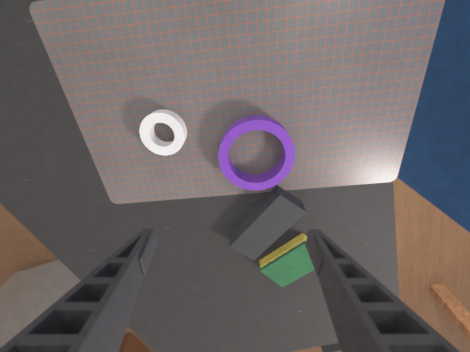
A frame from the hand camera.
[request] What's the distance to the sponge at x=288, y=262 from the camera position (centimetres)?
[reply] Looking through the camera, the sponge at x=288, y=262 is about 39.3 centimeters away.
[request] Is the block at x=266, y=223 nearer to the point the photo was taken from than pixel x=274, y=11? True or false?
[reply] False
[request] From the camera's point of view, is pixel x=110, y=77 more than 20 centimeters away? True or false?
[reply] True
